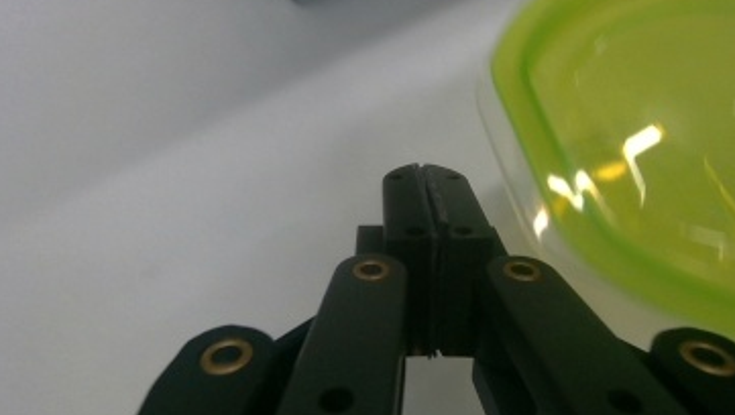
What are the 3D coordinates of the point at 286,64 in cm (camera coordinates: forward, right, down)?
(20.3, -3.6, -6.5)

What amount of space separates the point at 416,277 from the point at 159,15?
8.42 inches

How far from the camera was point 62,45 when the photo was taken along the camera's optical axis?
0.227 meters

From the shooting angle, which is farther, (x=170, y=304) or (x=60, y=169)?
(x=60, y=169)

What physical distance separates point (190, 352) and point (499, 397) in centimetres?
5.0

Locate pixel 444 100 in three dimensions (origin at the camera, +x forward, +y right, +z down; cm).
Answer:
(18.2, 3.2, -4.4)

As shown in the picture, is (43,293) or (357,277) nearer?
(357,277)

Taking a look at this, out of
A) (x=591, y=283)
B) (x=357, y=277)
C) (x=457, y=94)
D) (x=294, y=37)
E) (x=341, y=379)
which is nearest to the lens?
(x=341, y=379)

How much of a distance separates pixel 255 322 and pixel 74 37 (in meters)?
0.185

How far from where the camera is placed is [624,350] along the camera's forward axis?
0.190 ft

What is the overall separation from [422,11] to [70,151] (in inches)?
6.58

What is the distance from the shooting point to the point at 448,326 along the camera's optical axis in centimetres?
8.7

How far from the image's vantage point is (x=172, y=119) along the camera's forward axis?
0.194 m

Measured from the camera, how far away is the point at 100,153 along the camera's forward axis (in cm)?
18.9

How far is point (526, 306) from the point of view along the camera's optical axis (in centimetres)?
6.8

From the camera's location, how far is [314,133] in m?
0.181

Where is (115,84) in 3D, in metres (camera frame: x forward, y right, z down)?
(0.209, -0.115, -0.057)

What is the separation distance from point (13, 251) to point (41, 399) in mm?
61

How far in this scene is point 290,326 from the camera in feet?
0.471

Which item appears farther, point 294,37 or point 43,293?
point 294,37

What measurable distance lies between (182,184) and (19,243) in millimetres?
63

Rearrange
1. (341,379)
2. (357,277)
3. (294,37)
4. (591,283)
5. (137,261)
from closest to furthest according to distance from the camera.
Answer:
(341,379), (357,277), (591,283), (137,261), (294,37)

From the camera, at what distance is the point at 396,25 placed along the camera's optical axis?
0.206m
